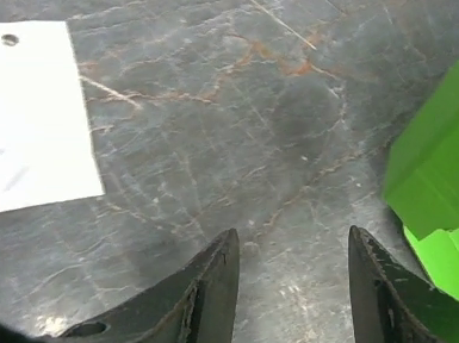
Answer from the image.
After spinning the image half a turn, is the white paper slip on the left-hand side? no
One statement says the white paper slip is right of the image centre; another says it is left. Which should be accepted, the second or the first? the second
